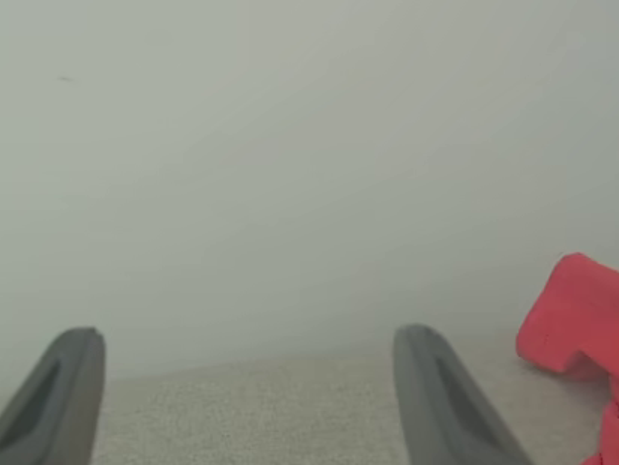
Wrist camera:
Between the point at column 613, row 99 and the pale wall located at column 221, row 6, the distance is 33cm.
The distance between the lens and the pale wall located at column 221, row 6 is 56cm.
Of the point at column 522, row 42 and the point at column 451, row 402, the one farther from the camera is the point at column 522, row 42.
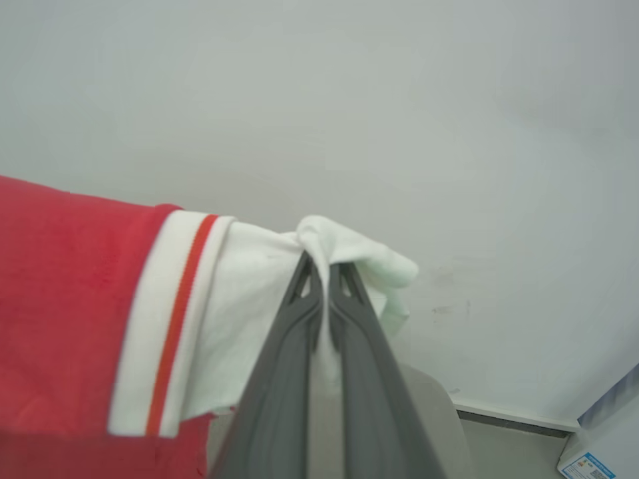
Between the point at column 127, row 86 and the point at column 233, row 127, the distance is 20cm.
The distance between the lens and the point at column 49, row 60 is 55cm.
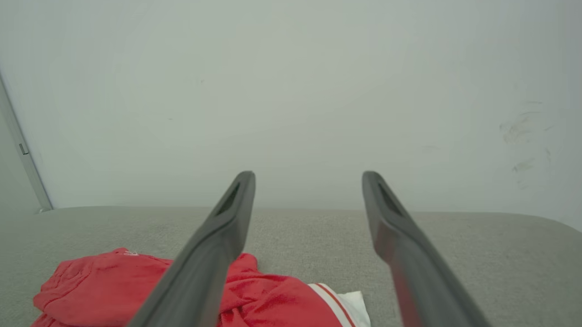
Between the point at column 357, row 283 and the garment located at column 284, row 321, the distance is 12cm.
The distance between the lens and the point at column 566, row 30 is 47cm.
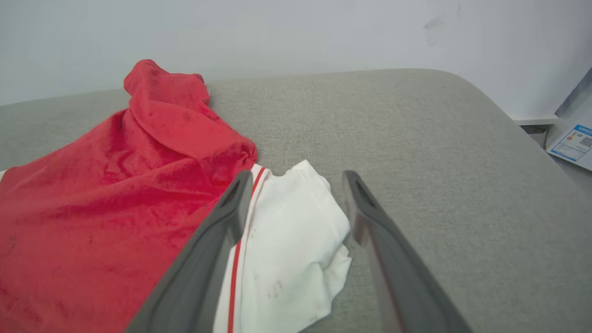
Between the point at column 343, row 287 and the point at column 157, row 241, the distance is 16cm.
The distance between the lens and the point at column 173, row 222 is 20cm.
